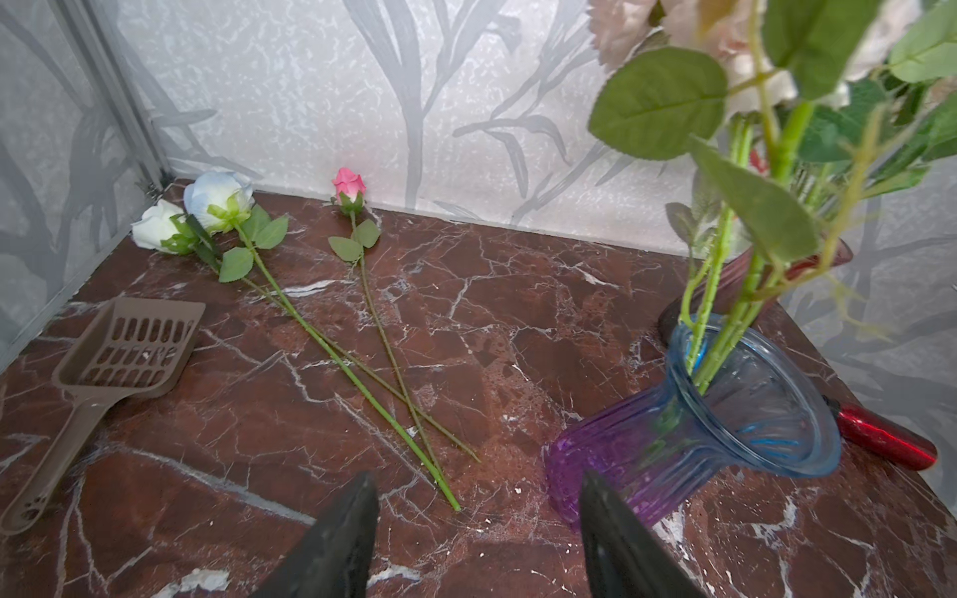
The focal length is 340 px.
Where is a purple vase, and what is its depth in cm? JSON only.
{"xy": [663, 439], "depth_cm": 22.3}
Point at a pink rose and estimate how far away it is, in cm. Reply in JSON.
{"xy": [347, 183], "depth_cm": 52.5}
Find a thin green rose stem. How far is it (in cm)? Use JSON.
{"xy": [436, 474], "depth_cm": 33.5}
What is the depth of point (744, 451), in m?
0.174
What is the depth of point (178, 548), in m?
0.262
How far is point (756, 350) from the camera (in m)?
0.234
